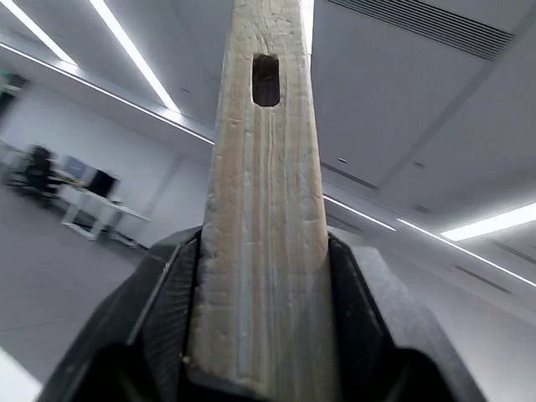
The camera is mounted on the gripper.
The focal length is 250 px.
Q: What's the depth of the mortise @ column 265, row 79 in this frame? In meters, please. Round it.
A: That's 0.11 meters.
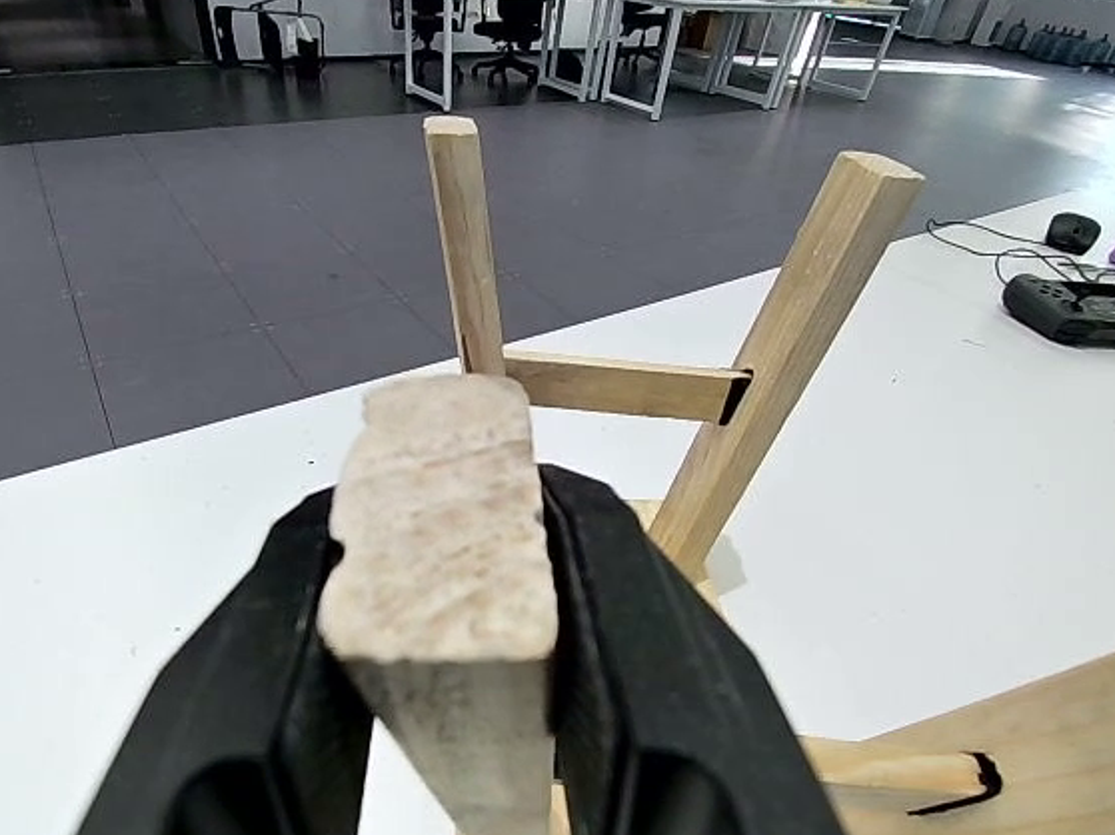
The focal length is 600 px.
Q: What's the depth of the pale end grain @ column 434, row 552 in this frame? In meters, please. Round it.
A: That's 0.06 meters.
